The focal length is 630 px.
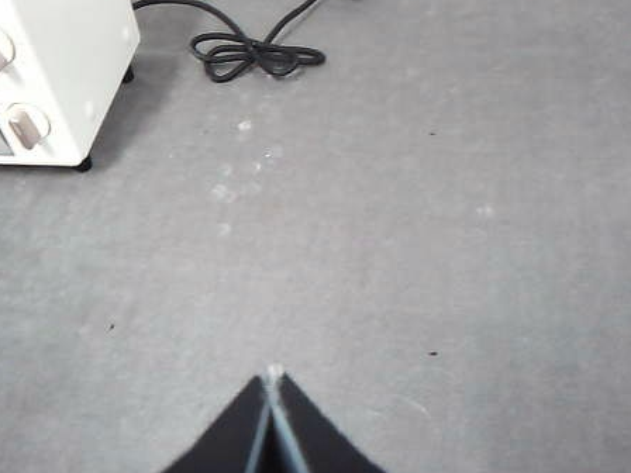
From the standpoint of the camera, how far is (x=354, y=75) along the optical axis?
68.8 centimetres

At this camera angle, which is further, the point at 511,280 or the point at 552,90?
the point at 552,90

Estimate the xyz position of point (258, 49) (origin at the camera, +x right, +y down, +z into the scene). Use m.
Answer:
(-0.062, -0.200, 0.691)

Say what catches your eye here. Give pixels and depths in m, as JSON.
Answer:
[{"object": "oven", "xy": [50, 31], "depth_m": 0.500}]

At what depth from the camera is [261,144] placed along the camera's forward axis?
0.622 metres

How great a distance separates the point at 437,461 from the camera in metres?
0.411

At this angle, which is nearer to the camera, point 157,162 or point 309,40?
point 157,162

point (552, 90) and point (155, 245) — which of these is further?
point (552, 90)

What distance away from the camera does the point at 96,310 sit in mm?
498

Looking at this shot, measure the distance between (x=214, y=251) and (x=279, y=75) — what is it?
246mm

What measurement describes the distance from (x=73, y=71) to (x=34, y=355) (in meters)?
0.245

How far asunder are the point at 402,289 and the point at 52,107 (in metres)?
0.322

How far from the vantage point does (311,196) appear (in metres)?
0.572

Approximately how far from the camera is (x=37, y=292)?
51.1cm

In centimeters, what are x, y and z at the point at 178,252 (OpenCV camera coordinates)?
(-11.7, 1.4, 53.4)

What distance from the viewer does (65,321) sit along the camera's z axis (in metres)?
0.491

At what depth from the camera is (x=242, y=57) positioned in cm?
70.0

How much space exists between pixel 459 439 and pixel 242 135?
35.6 cm
